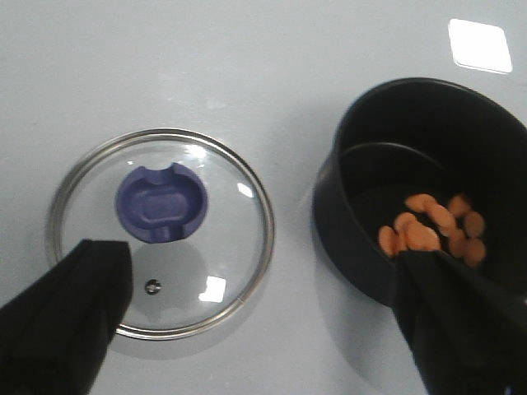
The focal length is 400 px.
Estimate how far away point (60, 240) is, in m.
0.312
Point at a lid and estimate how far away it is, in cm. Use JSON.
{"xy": [167, 191], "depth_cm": 29.1}
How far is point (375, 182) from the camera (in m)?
0.374
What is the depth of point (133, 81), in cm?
38.5
